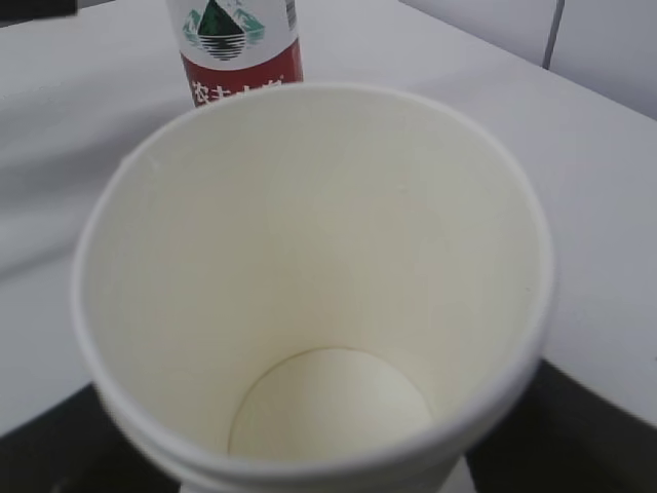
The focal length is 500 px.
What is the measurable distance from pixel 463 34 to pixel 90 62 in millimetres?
366

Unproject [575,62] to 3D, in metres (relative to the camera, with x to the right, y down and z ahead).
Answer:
(0.192, -0.130, 0.398)

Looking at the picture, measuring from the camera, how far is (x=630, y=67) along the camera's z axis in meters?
0.364

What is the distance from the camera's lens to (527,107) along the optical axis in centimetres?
36.8

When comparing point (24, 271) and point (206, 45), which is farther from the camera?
point (24, 271)

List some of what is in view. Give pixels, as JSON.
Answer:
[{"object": "cup", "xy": [309, 289]}]

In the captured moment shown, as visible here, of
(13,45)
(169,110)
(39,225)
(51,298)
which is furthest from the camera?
(13,45)

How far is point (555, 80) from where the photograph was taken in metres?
0.393

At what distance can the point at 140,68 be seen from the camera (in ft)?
1.595

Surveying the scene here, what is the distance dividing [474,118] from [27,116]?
0.368m

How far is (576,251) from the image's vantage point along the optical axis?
10.18 inches

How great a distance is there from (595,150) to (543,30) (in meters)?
0.141

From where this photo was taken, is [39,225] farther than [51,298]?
Yes

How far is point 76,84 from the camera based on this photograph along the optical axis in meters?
0.470

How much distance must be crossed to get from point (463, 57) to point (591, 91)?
0.111 meters

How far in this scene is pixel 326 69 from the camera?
0.449 metres

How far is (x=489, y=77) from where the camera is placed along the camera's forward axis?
1.336 feet

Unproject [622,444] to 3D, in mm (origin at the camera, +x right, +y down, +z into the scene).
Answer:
(38, 28, 66)
